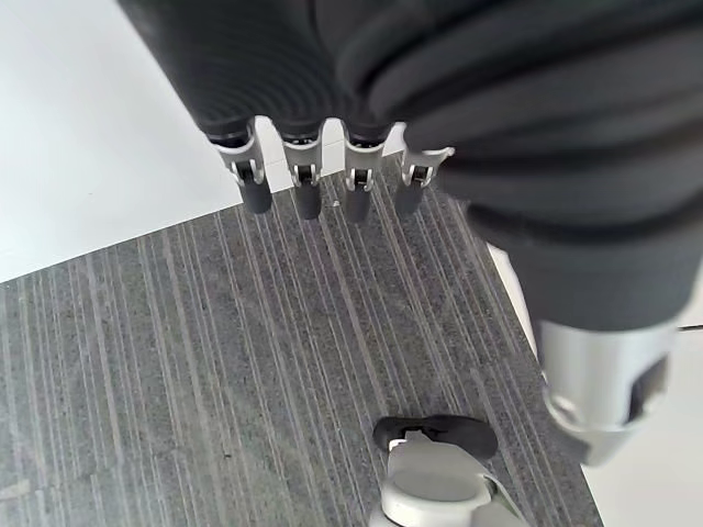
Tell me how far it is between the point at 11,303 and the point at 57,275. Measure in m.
0.110 m
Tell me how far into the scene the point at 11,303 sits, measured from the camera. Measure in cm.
66.5 cm
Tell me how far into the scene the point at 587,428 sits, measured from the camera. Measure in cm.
11.5 cm
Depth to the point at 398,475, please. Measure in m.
0.260 m
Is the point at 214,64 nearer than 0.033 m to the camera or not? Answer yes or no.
no
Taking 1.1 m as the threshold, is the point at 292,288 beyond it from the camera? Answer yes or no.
no
